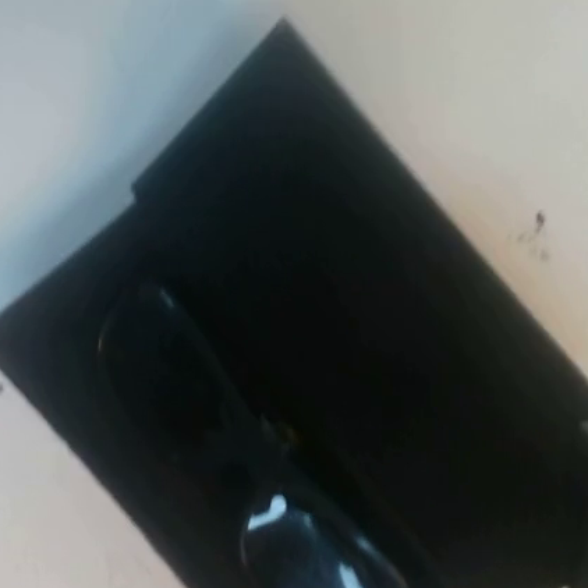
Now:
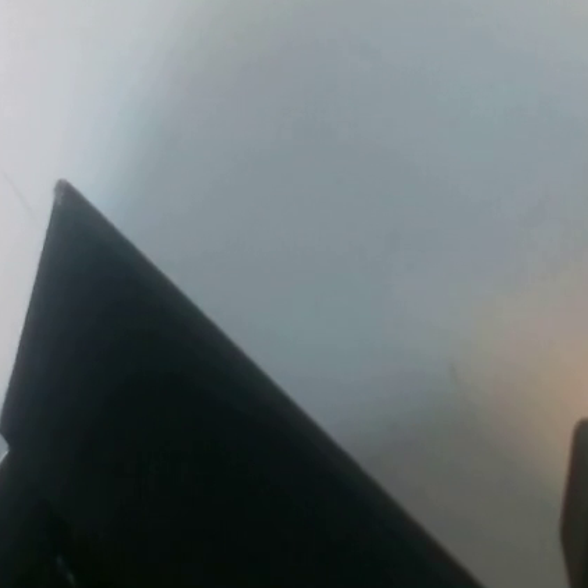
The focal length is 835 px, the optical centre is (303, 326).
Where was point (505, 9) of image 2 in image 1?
[459, 19]
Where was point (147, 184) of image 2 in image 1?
[208, 69]
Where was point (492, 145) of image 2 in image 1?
[443, 92]
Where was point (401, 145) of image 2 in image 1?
[389, 81]
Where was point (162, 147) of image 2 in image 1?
[224, 47]
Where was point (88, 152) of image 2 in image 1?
[165, 38]
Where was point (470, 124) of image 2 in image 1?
[431, 78]
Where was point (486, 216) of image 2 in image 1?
[434, 131]
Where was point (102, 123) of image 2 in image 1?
[180, 21]
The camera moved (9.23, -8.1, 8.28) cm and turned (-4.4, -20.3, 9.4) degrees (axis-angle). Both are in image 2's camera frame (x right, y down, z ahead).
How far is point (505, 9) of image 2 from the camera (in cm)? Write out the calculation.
Match in image 1: (459, 19)
Lens distortion: small
Without the rotation = (459, 19) rotated by (4.4, 20.3, -9.4) degrees = (742, -156)
Shift in x = 742 - 505 = 237 px
Pixels from centre = 742 - 303 = 439 px
Depth = (focal length · move right - pixels from centre · move ahead) / shift = (835 · 9.23 - 439 · 8.28) / 237 = (7707.05 - 3634.92) / 237 = 4072.13 / 237 = 17.2 cm
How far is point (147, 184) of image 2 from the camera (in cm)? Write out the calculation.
Match in image 1: (208, 69)
Lens distortion: small
Without the rotation = (208, 69) rotated by (4.4, 20.3, -9.4) degrees = (460, -13)
Shift in x = 460 - 147 = 313 px
Pixels from centre = 460 - 303 = 157 px
Depth = (focal length · move right - pixels from centre · move ahead) / shift = (835 · 9.23 - 157 · 8.28) / 313 = (7707.05 - 1299.96) / 313 = 6407.09 / 313 = 20.5 cm
